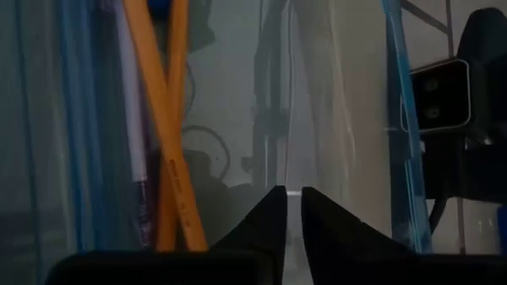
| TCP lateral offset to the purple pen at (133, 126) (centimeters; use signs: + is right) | -6.4 |
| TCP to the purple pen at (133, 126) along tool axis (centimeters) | 0.7 |
